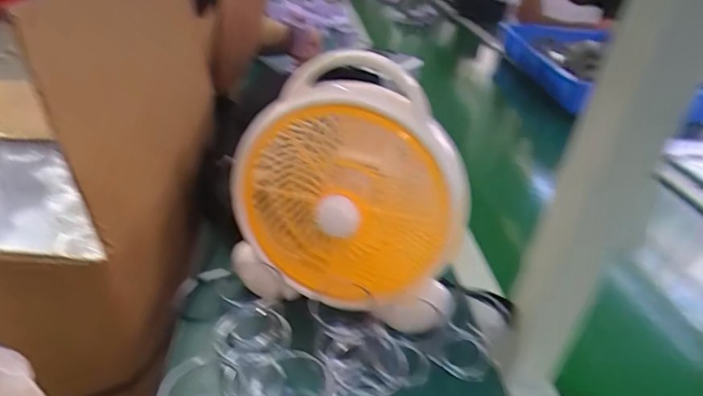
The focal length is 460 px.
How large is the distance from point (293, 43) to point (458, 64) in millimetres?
1374

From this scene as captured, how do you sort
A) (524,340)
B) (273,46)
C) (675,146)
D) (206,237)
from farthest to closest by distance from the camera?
(273,46) → (675,146) → (206,237) → (524,340)

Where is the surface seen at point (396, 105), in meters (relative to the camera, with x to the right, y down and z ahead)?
(0.037, -0.075, 0.373)

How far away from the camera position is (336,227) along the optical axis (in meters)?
0.40

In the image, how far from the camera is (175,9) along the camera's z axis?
651mm

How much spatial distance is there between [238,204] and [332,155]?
0.450 feet

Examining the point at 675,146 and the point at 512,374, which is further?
the point at 675,146

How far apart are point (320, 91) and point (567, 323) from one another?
2.290 feet

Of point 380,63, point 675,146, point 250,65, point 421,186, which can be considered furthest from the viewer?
point 250,65

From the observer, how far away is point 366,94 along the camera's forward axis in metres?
0.37

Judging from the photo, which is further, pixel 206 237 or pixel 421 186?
pixel 206 237

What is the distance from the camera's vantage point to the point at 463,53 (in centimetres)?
203.4

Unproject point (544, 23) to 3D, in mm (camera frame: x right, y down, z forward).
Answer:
(618, -559, 1482)

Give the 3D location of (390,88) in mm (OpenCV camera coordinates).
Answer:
(33, -93, 392)

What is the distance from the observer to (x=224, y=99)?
1.27m

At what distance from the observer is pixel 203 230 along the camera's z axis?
62.4 centimetres

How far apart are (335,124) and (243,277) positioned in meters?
0.19

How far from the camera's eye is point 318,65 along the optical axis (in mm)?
386

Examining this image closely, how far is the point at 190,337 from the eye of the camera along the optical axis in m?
0.46

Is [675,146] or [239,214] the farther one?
[675,146]

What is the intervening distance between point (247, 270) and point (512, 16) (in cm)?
177.8

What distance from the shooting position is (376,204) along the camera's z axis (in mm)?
546

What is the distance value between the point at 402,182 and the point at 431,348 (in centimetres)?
17.6
